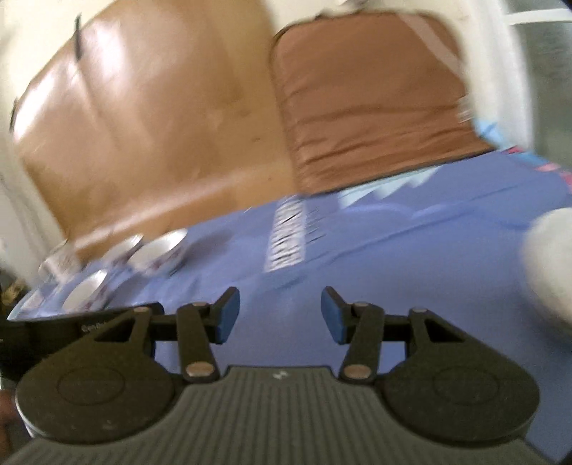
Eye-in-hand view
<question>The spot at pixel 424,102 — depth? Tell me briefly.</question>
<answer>38.8 centimetres, roughly.</answer>
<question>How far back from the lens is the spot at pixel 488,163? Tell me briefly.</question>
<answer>The spot at pixel 488,163 sits about 27.5 centimetres away.</answer>
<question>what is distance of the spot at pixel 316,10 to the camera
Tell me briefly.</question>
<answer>I'd say 34.5 centimetres.</answer>
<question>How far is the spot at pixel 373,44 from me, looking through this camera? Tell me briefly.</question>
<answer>35.0 centimetres, roughly.</answer>
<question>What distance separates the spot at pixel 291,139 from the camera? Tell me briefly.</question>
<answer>It's 45.7 centimetres away.</answer>
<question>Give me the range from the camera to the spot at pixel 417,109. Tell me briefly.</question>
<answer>I'd estimate 39.5 centimetres.</answer>
